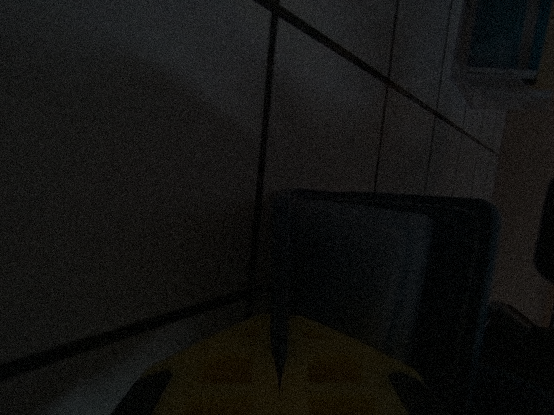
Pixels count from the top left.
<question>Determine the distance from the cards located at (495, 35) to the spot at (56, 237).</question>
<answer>It's about 34.1 cm.</answer>
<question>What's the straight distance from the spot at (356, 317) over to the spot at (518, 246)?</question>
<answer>Approximately 64.9 cm.</answer>
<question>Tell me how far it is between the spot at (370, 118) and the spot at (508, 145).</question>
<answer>My estimate is 56.0 cm.</answer>
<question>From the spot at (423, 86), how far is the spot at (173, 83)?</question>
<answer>20.4 cm or so.</answer>
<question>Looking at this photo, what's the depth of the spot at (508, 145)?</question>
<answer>About 60.3 cm from the camera.</answer>
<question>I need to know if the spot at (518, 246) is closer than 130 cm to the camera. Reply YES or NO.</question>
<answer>YES</answer>
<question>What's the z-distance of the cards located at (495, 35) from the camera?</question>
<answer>27.8 cm, roughly.</answer>
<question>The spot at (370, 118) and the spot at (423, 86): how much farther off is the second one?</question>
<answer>About 5.6 cm.</answer>
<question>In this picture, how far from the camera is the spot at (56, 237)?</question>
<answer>The camera is 7.4 cm from the spot at (56, 237).</answer>
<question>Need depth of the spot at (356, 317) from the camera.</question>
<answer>The depth is 9.9 cm.</answer>
